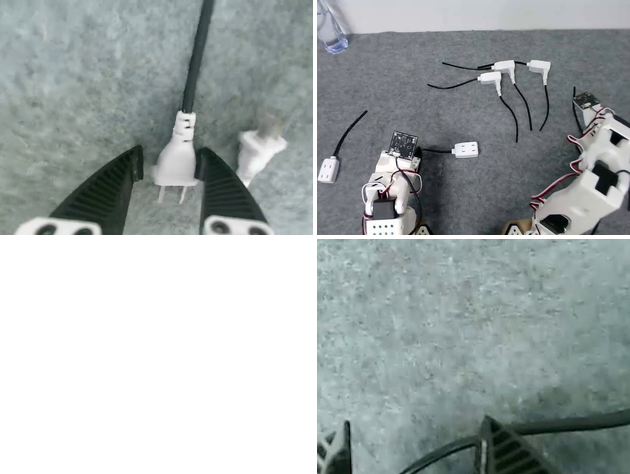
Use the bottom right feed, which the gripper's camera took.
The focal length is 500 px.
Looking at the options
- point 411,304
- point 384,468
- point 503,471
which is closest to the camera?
point 503,471

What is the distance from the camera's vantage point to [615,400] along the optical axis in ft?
0.581

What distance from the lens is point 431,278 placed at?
0.208 metres

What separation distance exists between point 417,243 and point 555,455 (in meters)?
0.107

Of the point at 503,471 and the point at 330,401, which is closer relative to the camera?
the point at 503,471

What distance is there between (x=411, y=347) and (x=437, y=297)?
25 mm

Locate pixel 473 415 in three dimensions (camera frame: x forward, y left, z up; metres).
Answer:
(0.180, 0.000, -0.021)

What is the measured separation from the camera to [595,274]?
0.199m

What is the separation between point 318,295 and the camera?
0.211m

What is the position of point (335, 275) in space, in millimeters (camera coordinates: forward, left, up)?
(214, 61, 36)

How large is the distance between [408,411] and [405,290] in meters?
0.054

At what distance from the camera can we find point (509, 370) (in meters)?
0.186

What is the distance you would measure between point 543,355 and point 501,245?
0.053 metres

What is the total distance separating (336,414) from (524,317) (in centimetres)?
8.2

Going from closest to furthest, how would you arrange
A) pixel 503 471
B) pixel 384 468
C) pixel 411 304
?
pixel 503 471 → pixel 384 468 → pixel 411 304

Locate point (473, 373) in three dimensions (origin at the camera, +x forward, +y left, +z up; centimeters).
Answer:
(18.7, 0.0, -0.6)

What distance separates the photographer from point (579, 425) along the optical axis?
0.566 feet

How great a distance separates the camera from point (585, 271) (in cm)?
20.0

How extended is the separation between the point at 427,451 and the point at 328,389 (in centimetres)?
4.8

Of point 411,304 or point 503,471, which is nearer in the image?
point 503,471

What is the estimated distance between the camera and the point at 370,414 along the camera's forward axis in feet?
0.605

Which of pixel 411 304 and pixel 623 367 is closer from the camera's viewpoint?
pixel 623 367

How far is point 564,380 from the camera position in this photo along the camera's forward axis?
7.17 inches
